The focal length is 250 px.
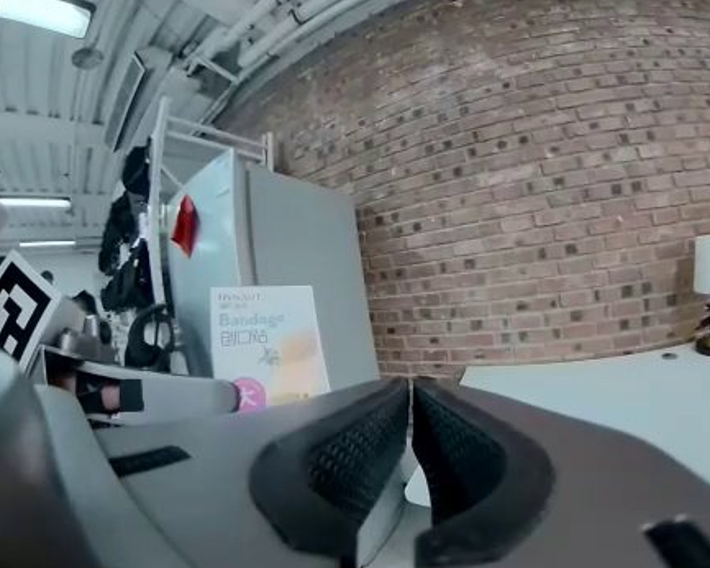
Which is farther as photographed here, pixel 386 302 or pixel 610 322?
pixel 386 302

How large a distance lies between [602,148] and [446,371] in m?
1.030

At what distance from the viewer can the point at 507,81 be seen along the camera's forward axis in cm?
60.9

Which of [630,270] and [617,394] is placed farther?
[630,270]

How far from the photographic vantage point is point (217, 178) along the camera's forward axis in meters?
0.584

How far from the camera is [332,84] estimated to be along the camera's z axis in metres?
1.052

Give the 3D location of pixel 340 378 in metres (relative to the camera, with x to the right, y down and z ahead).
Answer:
(-0.056, 0.320, 0.846)

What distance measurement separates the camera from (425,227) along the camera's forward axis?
0.898m

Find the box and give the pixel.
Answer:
(269, 340)

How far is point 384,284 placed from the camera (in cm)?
103.9

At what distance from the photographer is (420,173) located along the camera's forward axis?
872 millimetres

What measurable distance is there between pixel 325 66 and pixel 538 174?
4.046 feet

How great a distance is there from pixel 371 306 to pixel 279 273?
1.695 ft

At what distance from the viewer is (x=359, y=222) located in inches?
41.83

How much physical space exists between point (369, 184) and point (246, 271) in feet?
2.153

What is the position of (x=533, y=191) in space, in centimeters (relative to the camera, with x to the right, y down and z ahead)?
(59.5, -30.6, 65.0)

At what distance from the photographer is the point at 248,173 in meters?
0.593
